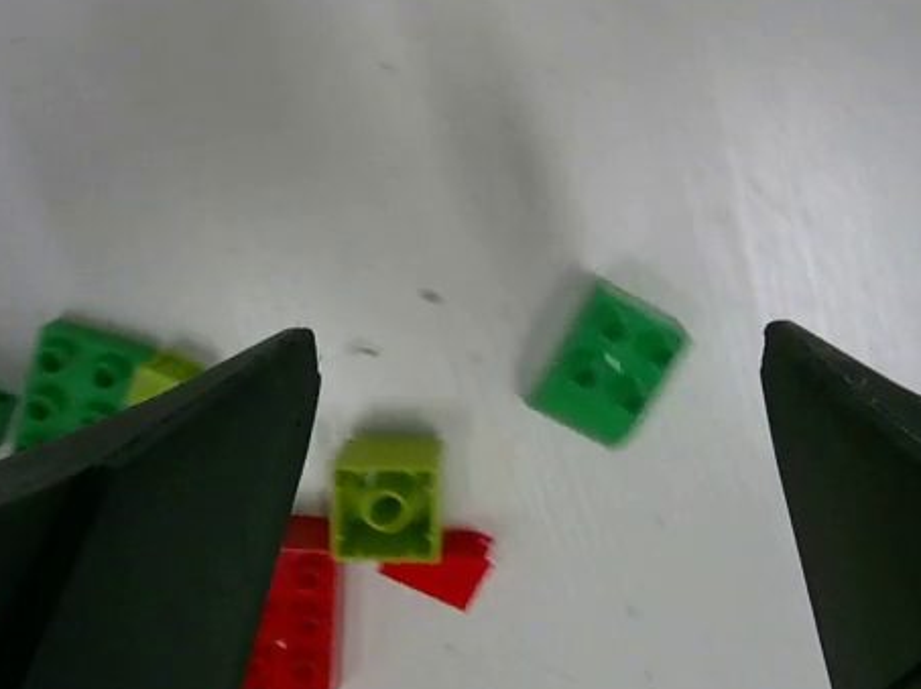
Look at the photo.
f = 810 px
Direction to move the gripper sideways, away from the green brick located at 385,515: right.
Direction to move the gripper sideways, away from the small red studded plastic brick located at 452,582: right.
